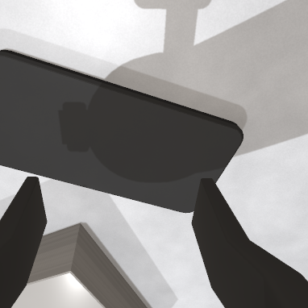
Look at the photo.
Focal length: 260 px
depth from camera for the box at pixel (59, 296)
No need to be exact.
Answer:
17 centimetres
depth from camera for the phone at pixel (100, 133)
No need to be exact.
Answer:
15 centimetres
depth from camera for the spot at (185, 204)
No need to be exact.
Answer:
18 centimetres
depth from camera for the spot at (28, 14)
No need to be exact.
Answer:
12 centimetres
